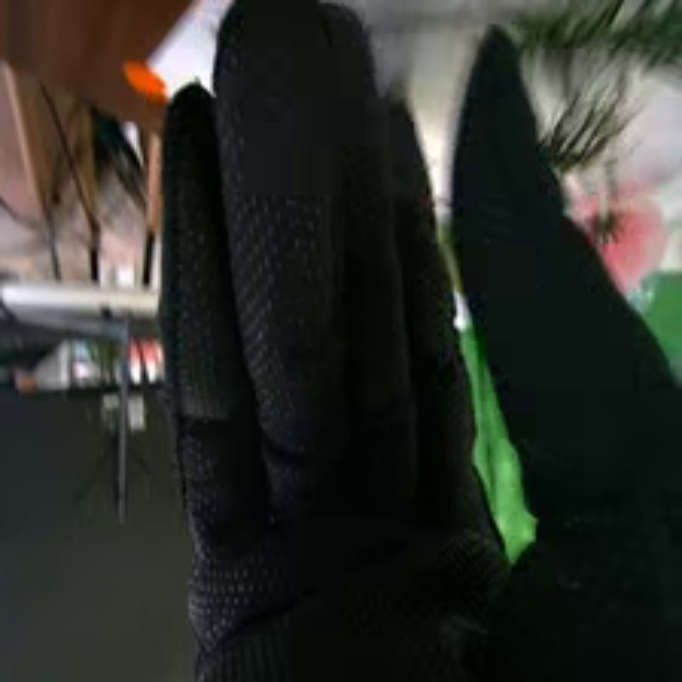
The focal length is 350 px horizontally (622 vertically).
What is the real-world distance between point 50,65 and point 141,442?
71.2 centimetres

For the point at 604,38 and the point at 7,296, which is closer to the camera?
the point at 604,38

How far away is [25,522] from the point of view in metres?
0.587

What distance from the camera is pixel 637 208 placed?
0.179 meters

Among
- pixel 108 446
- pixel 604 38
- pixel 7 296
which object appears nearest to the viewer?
pixel 604 38

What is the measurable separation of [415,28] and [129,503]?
2.626ft

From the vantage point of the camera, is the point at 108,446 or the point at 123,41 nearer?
the point at 123,41

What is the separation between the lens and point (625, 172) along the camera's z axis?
0.167 m

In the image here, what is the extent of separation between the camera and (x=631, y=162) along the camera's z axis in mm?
157

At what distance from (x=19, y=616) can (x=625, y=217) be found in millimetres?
847

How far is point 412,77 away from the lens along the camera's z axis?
0.111 metres

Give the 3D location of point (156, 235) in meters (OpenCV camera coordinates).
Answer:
(-0.395, -0.122, 0.721)

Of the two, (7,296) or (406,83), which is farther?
(7,296)

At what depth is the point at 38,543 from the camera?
59.6cm

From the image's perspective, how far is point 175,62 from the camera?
0.115 meters

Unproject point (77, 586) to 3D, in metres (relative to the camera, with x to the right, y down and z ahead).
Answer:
(-0.495, 0.258, 0.632)

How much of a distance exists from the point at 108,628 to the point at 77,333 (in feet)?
1.071

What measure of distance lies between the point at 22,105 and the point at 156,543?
1.833ft

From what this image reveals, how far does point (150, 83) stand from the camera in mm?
124

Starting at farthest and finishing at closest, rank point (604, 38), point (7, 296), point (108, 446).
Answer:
point (108, 446)
point (7, 296)
point (604, 38)

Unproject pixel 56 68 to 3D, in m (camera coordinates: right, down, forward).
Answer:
(-0.102, -0.054, 0.120)

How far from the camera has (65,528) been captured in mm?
626

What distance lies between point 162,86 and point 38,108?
0.851 metres
